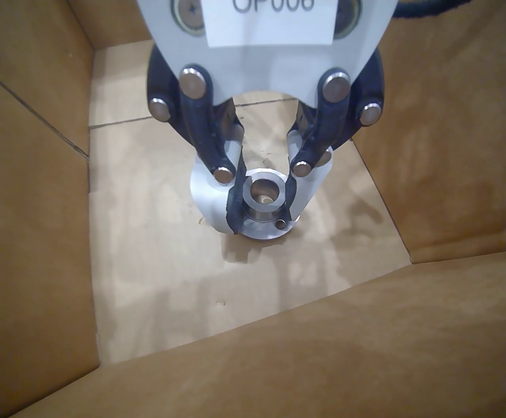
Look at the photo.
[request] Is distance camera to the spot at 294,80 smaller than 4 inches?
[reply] yep
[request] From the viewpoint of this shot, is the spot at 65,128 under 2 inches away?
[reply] nope
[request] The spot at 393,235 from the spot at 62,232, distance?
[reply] 8.9 inches
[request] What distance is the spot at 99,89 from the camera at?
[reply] 6.4 inches
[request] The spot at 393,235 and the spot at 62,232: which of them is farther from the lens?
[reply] the spot at 393,235
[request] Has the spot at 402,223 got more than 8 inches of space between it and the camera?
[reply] nope
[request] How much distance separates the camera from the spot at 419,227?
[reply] 5.1 inches
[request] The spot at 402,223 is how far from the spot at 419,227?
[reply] 0.5 inches
